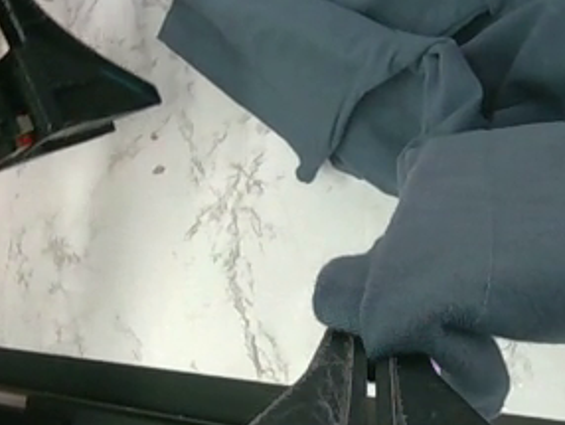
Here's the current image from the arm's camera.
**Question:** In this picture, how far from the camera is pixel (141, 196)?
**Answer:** I'd estimate 57.5cm.

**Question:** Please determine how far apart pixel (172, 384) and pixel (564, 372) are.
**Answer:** The distance is about 27.1cm.

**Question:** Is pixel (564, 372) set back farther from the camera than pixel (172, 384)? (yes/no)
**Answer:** No.

